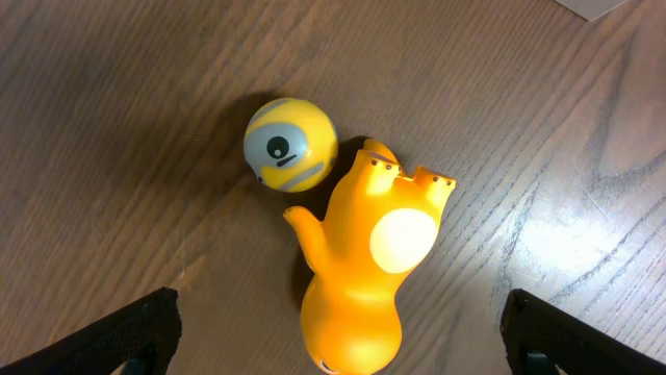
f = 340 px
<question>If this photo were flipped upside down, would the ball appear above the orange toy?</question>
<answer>no</answer>
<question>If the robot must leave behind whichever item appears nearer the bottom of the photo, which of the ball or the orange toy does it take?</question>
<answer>the ball</answer>
